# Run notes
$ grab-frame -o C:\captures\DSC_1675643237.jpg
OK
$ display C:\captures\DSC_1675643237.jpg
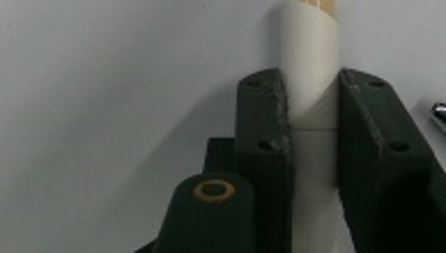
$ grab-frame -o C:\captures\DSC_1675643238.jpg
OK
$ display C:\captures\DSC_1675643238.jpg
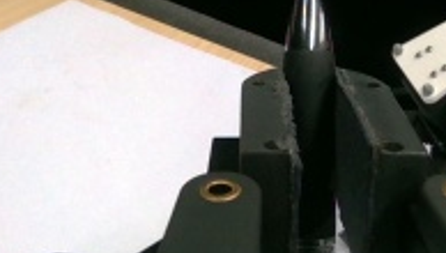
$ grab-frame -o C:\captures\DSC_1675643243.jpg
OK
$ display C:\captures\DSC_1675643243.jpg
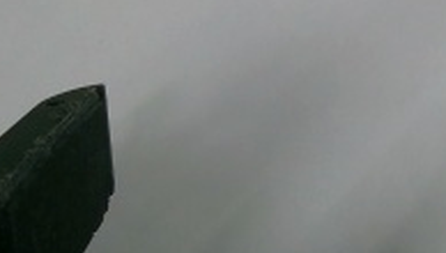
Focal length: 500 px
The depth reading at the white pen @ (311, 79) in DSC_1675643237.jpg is 9 cm.
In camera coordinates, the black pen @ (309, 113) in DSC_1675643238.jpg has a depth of 10 cm.
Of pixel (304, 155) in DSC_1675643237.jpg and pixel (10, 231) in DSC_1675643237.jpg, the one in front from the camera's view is pixel (304, 155) in DSC_1675643237.jpg.
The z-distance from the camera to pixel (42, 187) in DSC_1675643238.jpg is 34 cm.
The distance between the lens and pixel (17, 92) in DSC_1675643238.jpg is 41 cm.
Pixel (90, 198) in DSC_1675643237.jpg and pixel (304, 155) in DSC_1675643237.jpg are 5 cm apart.
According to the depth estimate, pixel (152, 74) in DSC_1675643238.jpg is 46 cm from the camera.
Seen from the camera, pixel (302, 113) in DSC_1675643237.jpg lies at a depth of 9 cm.
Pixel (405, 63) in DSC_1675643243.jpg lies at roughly 15 cm from the camera.
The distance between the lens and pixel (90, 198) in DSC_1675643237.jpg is 12 cm.
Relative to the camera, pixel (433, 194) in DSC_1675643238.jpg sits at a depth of 7 cm.
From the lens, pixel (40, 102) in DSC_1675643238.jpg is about 40 cm away.
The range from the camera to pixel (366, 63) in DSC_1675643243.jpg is 15 cm.
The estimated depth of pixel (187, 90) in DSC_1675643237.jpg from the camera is 11 cm.
